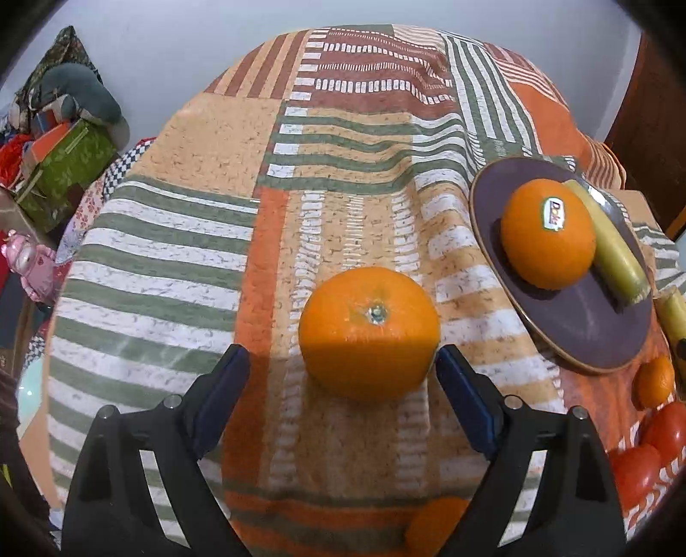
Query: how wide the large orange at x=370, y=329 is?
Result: 2.3 inches
